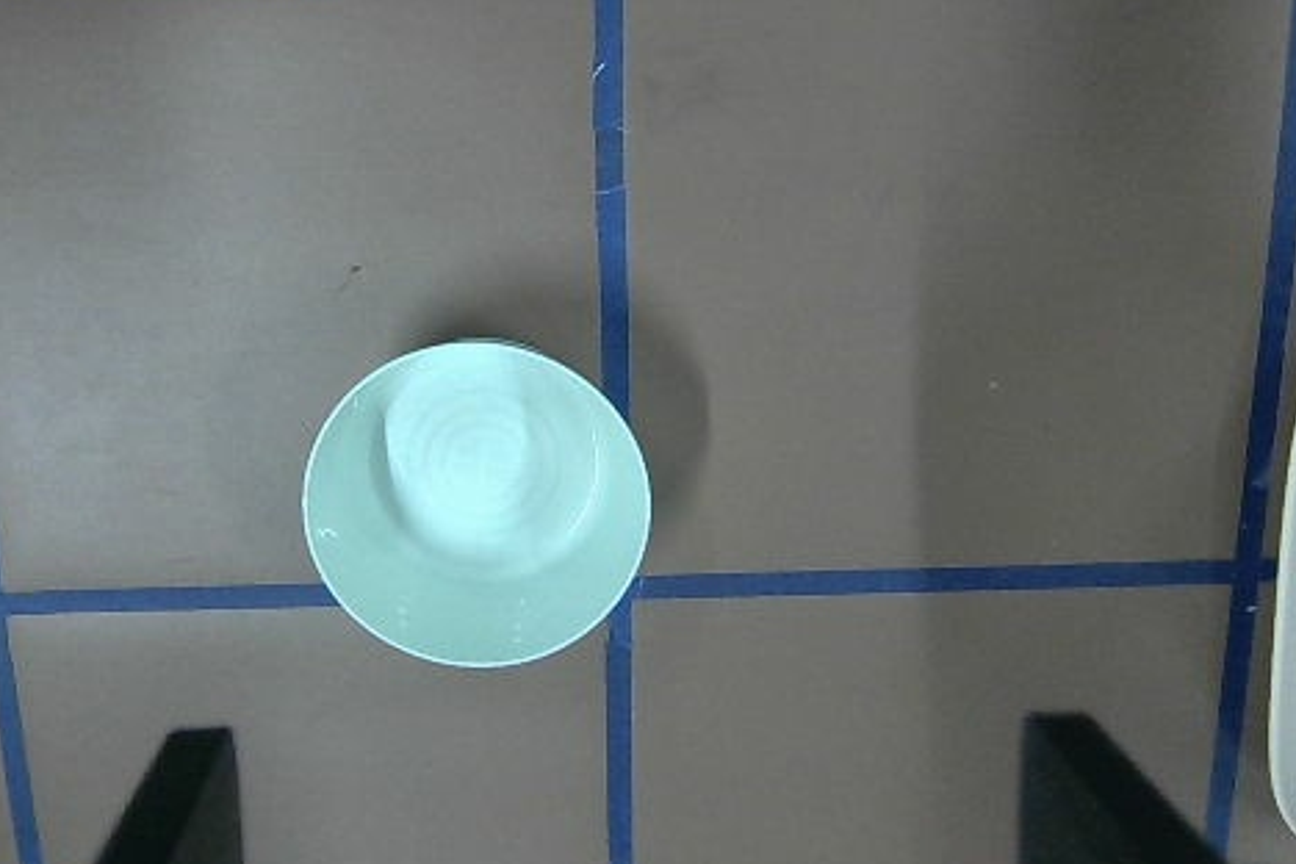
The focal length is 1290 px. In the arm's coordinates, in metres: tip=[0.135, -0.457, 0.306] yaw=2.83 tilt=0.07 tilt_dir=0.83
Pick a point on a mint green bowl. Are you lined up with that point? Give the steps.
Mint green bowl: at (474, 505)
Spot straight below the gripper: (586, 294)
Offset right in the picture ≈ -0.044 m
Offset up in the picture ≈ -0.080 m
Picture right, in the arm's axes = (cos(yaw), sin(yaw)) = (cos(2.83), sin(2.83)) = (-0.952, 0.307)
Picture up, in the arm's axes = (-sin(yaw), cos(yaw)) = (-0.307, -0.952)
Move = offset right * picture right + offset up * picture up = -0.044 * (-0.952, 0.307) + (-0.080) * (-0.307, -0.952) = (0.066, 0.063) m
Target = tip + move = (0.135, -0.457) + (0.066, 0.063) = (0.201, -0.394) m
Length of the move = sqrt(0.066^2 + 0.063^2) = 0.091 m
Lined up (within 0.02 m)? 0.091 >= 0.02, so no
